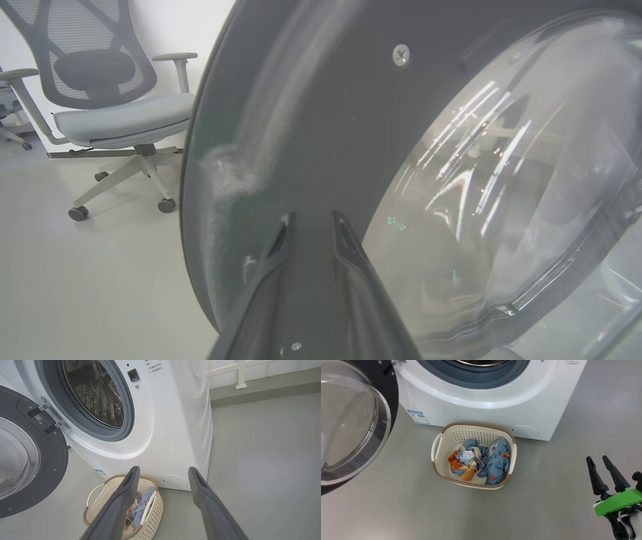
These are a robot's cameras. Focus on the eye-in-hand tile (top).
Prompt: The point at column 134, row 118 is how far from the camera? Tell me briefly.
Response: Looks like 37.5in.

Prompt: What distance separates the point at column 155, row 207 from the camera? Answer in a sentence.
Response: It's about 45.1in away.

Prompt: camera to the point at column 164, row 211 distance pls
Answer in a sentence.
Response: The depth is 43.8in.

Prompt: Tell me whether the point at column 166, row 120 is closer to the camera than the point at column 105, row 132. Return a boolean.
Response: false

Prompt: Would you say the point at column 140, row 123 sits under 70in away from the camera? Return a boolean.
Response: true

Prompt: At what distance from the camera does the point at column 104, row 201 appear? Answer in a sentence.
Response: I'd say 47.2in.

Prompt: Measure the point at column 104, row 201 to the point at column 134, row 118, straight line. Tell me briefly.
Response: 21.6in or so.

